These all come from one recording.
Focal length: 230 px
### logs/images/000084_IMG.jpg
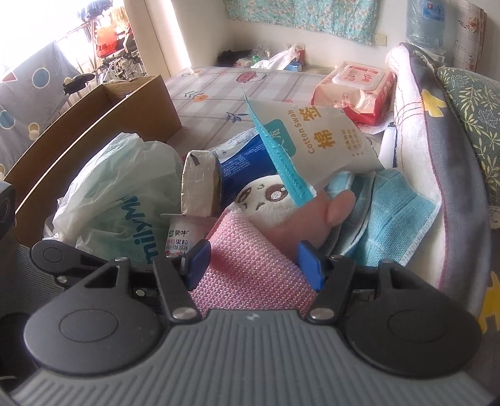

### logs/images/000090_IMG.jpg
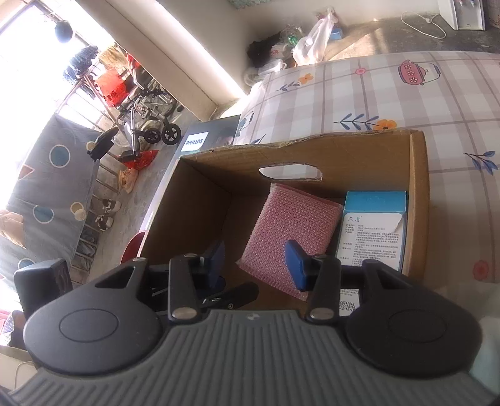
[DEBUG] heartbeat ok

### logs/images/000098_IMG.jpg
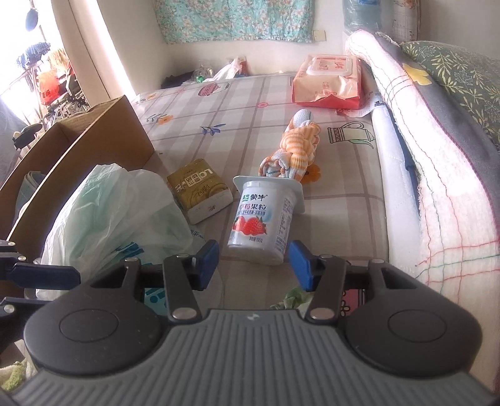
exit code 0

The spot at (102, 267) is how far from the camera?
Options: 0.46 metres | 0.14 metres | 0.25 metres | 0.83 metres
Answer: 0.14 metres
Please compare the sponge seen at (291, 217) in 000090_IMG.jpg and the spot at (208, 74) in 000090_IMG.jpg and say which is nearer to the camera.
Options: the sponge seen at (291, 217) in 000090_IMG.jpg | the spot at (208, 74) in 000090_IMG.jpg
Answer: the sponge seen at (291, 217) in 000090_IMG.jpg
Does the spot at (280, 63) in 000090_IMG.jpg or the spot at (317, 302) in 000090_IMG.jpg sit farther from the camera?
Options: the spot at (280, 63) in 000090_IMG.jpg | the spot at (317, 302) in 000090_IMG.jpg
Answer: the spot at (280, 63) in 000090_IMG.jpg
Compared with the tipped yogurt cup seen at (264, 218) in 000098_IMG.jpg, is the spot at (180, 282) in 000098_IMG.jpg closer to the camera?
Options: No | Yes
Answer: Yes
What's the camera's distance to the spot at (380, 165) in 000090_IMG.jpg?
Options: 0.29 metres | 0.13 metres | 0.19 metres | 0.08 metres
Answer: 0.19 metres
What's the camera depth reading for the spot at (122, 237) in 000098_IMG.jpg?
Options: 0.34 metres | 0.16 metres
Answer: 0.16 metres
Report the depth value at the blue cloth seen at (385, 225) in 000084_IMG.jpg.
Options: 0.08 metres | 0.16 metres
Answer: 0.16 metres
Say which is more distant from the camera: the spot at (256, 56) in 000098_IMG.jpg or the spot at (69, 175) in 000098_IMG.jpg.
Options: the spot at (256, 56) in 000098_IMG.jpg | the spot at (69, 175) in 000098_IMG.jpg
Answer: the spot at (256, 56) in 000098_IMG.jpg
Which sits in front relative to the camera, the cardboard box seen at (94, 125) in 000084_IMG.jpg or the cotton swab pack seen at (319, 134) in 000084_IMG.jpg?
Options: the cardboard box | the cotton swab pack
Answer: the cotton swab pack
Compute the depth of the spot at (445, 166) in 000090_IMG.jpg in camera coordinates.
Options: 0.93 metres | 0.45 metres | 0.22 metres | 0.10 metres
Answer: 0.22 metres
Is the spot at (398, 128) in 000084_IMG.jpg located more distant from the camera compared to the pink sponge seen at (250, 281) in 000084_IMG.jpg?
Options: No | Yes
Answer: Yes
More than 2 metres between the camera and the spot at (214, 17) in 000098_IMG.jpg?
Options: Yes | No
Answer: No
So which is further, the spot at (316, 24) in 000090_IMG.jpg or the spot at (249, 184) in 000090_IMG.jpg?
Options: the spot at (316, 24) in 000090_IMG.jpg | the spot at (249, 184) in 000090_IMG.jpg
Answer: the spot at (316, 24) in 000090_IMG.jpg
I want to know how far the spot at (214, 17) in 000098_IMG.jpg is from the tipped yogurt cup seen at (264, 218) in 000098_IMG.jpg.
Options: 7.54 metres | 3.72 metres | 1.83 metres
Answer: 1.83 metres
